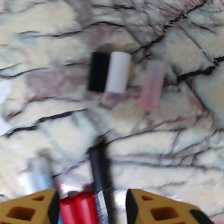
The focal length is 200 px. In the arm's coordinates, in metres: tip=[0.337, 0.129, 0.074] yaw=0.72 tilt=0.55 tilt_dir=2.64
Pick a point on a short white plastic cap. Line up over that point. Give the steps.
Short white plastic cap: pixel (117, 72)
Where the gripper would land: (116, 144)
Error right in the image ≈ 0.003 m
Error up in the image ≈ 0.058 m
Image right, in the arm's axes = (cos(yaw), sin(yaw)) = (cos(0.72), sin(0.72)) = (0.752, 0.659)
Image up, in the arm's axes = (-sin(yaw), cos(yaw)) = (-0.659, 0.752)
Move = error right × image right + error up × image up = 0.003 × (0.752, 0.659) + 0.058 × (-0.659, 0.752) = (-0.036, 0.046) m
Goal = tip + move = (0.337, 0.129) + (-0.036, 0.046) = (0.301, 0.175) m
Distance to move = √((-0.036)² + 0.046²) = 0.058 m
Lined up before the move (within 0.02 m)? 0.058 ≥ 0.02, so no
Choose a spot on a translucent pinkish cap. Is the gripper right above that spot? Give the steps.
Translucent pinkish cap: pixel (152, 89)
Where the gripper would land: (116, 144)
Error right in the image ≈ 0.030 m
Error up in the image ≈ 0.046 m
Image right, in the arm's axes = (cos(yaw), sin(yaw)) = (cos(0.72), sin(0.72)) = (0.752, 0.659)
Image up, in the arm's axes = (-sin(yaw), cos(yaw)) = (-0.659, 0.752)
Move = error right × image right + error up × image up = 0.030 × (0.752, 0.659) + 0.046 × (-0.659, 0.752) = (-0.008, 0.054) m
Goal = tip + move = (0.337, 0.129) + (-0.008, 0.054) = (0.329, 0.183) m
Distance to move = √((-0.008)² + 0.054²) = 0.055 m
Lined up (within 0.02 m)? 0.055 ≥ 0.02, so no
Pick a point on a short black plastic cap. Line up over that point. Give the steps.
Short black plastic cap: pixel (98, 72)
Where the gripper would land: (116, 144)
Error right in the image ≈ -0.012 m
Error up in the image ≈ 0.059 m
Image right, in the arm's axes = (cos(yaw), sin(yaw)) = (cos(0.72), sin(0.72)) = (0.752, 0.659)
Image up, in the arm's axes = (-sin(yaw), cos(yaw)) = (-0.659, 0.752)
Move = error right × image right + error up × image up = -0.012 × (0.752, 0.659) + 0.059 × (-0.659, 0.752) = (-0.048, 0.036) m
Goal = tip + move = (0.337, 0.129) + (-0.048, 0.036) = (0.289, 0.165) m
Distance to move = √((-0.048)² + 0.036²) = 0.060 m
Lined up before the move (within 0.02 m)? 0.060 ≥ 0.02, so no
